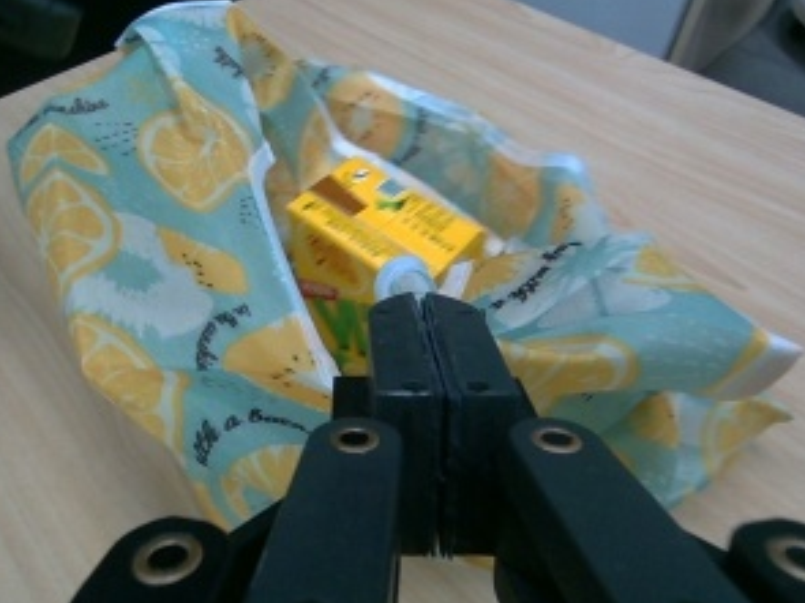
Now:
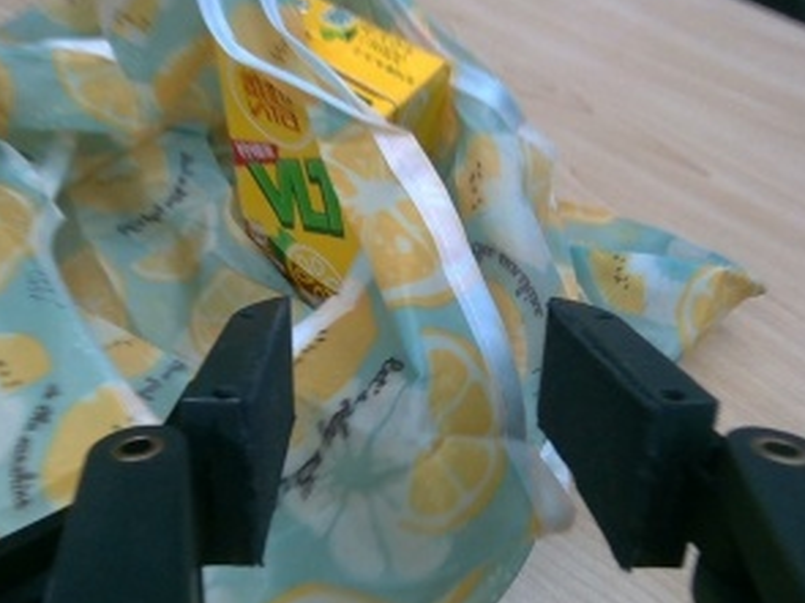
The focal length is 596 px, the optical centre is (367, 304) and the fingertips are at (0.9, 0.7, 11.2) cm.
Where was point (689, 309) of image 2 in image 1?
[713, 432]
